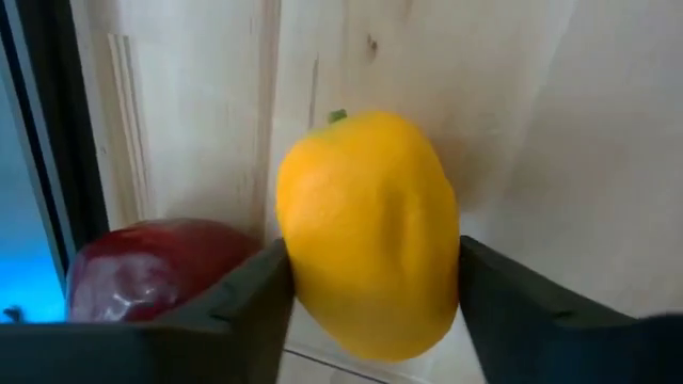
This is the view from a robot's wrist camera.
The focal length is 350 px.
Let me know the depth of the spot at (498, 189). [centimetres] 12.0
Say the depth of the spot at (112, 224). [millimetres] 194
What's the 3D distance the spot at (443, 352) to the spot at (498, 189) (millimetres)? 81
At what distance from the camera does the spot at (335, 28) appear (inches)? 4.6
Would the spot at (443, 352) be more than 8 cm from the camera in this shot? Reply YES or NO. YES
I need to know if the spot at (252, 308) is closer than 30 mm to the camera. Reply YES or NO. NO
